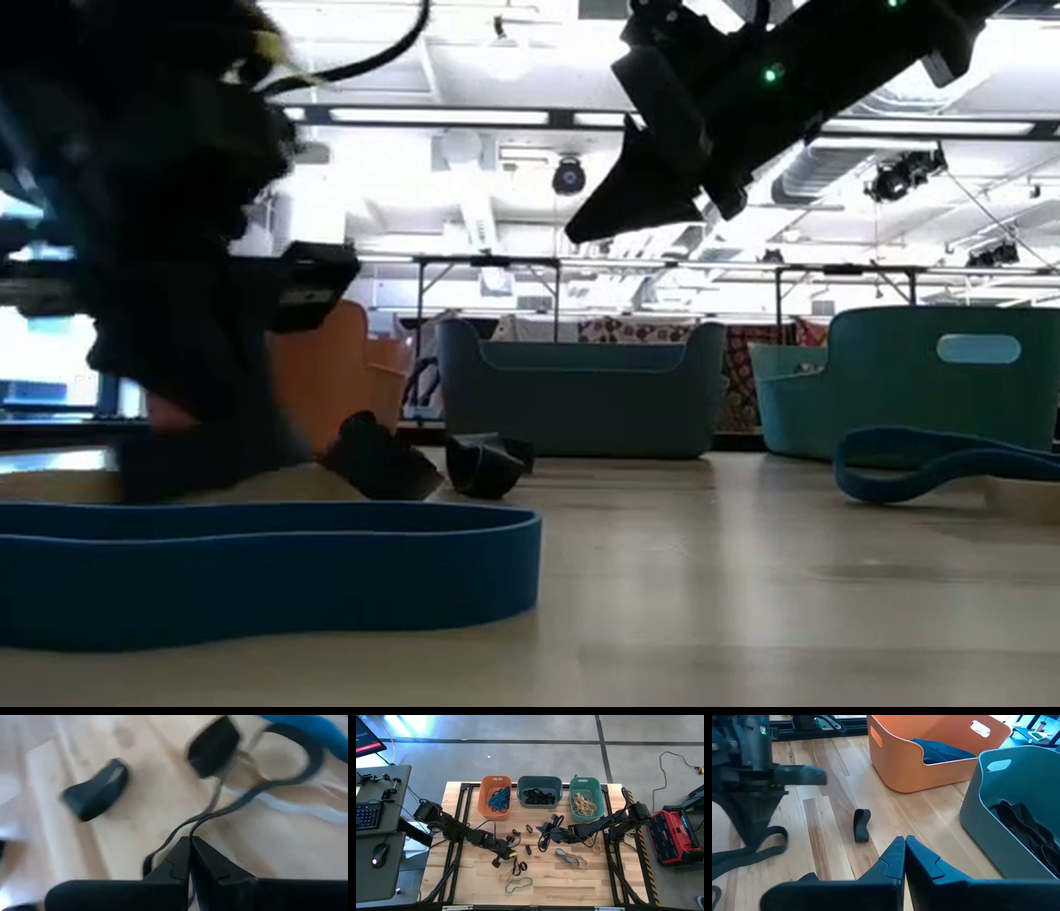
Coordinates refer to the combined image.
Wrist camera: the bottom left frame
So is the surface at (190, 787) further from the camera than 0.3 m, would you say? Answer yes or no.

no

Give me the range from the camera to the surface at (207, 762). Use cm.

12.1 cm

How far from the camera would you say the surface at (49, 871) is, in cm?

14.4 cm

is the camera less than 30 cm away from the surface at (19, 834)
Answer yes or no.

yes

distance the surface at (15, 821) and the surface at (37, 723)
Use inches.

5.0 in

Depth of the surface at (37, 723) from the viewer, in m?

0.213 m

